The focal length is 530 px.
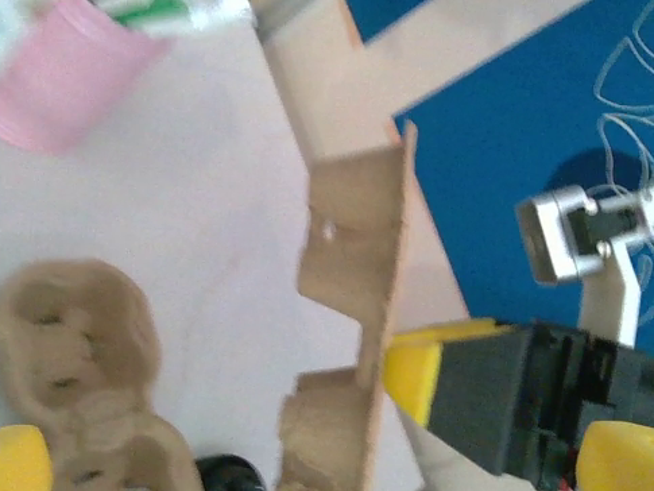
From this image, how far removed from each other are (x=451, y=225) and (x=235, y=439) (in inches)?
14.91

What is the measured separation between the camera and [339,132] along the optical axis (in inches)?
30.32

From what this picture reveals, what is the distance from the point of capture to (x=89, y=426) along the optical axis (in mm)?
310

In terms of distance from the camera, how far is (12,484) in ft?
0.268

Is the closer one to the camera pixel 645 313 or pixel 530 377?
pixel 530 377

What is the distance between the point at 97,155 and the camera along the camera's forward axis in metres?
0.471

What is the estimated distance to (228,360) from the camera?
0.499 meters

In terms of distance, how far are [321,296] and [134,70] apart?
0.247 m

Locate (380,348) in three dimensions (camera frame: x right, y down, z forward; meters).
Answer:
(0.022, 0.043, 0.221)

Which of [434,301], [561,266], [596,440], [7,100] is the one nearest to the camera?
[596,440]

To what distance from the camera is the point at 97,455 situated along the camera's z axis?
336 millimetres

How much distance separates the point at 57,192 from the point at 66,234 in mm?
37

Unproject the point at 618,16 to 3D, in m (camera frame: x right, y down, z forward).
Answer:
(0.312, -0.245, 0.580)

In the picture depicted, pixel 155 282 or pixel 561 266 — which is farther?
pixel 155 282

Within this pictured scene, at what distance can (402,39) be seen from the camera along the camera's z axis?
28.09 inches

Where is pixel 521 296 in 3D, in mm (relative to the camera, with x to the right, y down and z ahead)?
(231, 60, 641)

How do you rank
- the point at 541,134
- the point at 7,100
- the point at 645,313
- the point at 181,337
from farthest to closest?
the point at 541,134
the point at 645,313
the point at 181,337
the point at 7,100

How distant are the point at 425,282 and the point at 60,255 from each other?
45.5 centimetres

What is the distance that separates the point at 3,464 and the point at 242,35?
74.8 centimetres

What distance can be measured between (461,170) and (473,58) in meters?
0.138

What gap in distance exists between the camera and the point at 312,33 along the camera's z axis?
79.0cm

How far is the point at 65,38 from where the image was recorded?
0.333m

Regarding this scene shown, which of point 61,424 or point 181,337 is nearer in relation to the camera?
point 61,424
